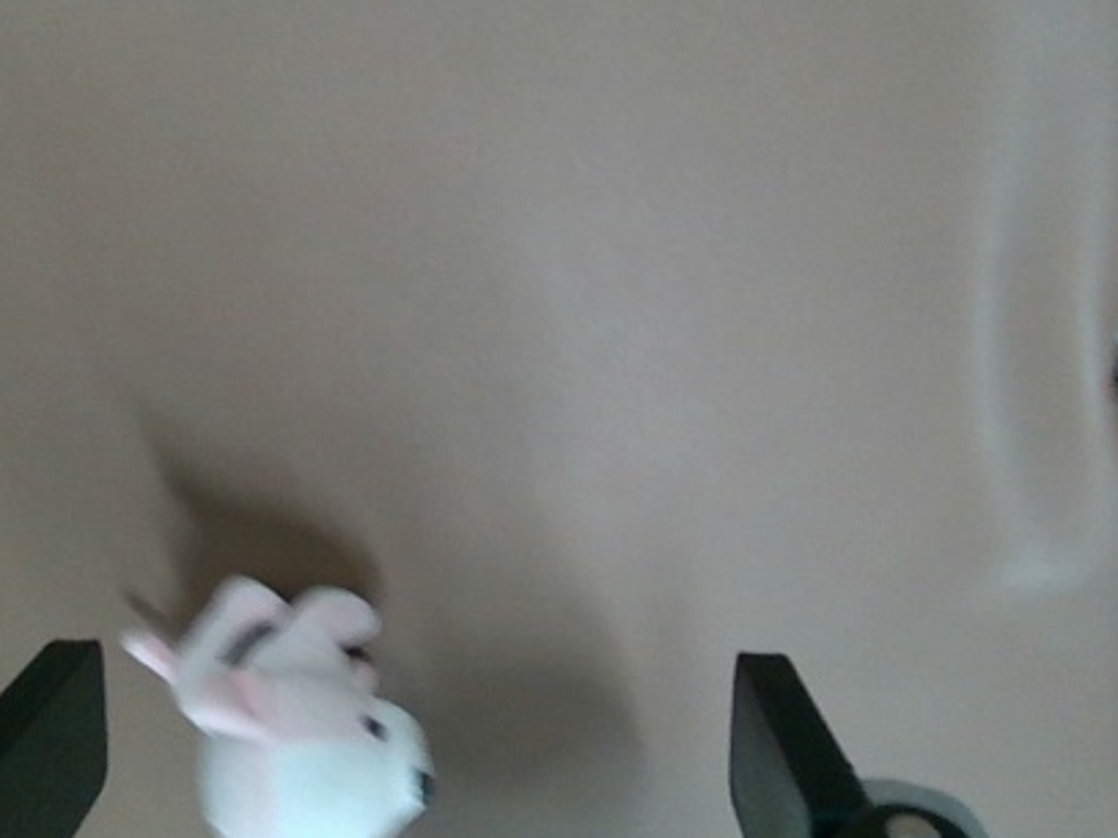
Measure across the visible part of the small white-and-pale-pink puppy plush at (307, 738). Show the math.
Physical size ≈ 9.7 cm
Edges: (201, 789), (383, 703)
Size in pixels = √((383 - 201)² + (789 - 703)²) = 201 px
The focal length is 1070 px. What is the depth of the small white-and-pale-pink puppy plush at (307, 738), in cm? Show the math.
Depth = focal length · physical size / size in pixels = 1070 · 9.7 / 201 = 51.6 cm
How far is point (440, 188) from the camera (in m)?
0.543
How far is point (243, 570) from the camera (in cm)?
63.5
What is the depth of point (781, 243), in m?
0.561
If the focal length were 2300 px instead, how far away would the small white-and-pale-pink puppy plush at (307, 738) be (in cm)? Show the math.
Depth = focal length · physical size / size in pixels = 2300 · 9.7 / 201 = 111.0 cm
